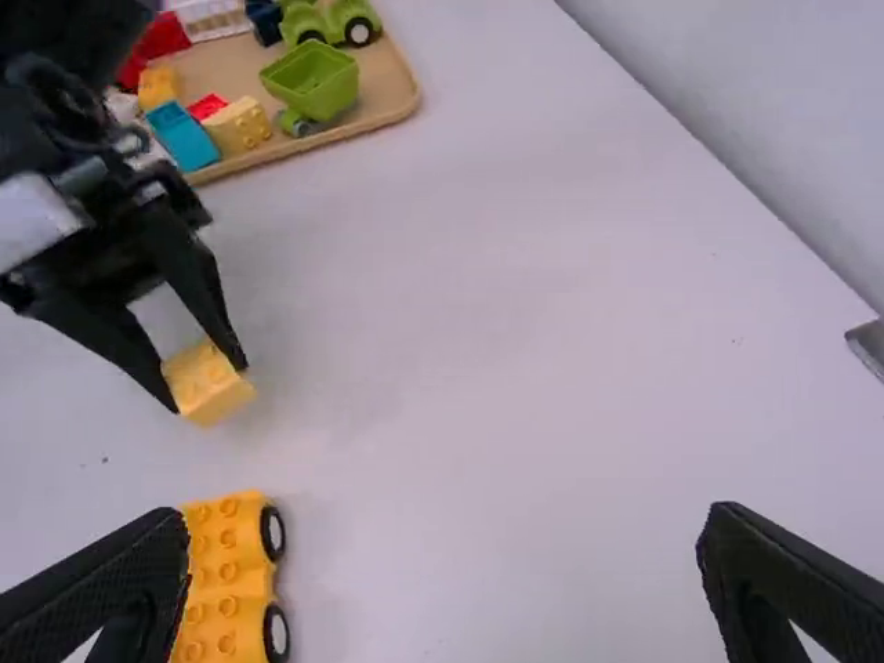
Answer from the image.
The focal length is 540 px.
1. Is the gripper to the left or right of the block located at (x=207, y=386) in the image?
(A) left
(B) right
B
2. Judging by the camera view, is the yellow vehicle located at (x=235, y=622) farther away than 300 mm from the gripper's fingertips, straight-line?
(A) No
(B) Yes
A
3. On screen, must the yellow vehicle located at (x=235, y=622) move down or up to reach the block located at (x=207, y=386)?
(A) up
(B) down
A
